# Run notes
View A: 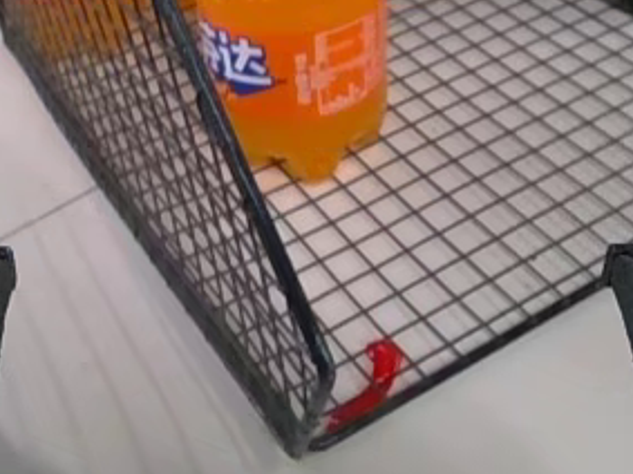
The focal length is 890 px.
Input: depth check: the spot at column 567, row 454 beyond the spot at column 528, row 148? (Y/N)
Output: N
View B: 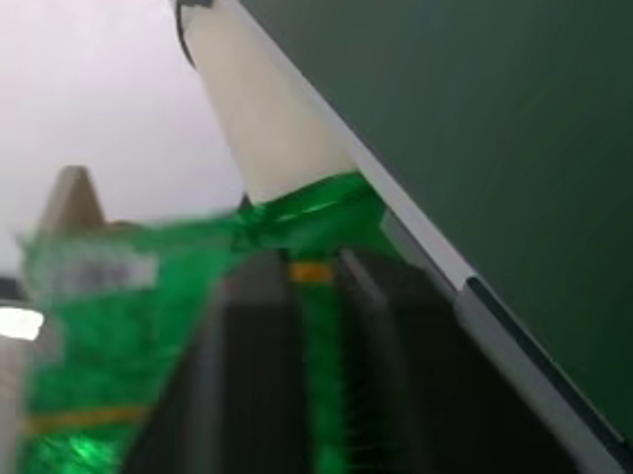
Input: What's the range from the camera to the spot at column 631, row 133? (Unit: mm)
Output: 133
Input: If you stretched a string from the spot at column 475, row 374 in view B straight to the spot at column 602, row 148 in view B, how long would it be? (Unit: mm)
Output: 74
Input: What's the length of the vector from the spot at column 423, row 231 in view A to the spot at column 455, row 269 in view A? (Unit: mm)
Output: 19
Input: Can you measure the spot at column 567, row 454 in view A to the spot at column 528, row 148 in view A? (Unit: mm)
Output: 117
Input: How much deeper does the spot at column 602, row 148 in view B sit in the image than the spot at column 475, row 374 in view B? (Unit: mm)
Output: 63
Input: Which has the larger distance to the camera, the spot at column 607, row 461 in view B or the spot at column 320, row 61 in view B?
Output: spot at column 320, row 61 in view B
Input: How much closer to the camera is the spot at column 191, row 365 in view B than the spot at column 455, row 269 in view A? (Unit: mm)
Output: 205
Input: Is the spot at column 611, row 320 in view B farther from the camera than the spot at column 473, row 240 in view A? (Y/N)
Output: N
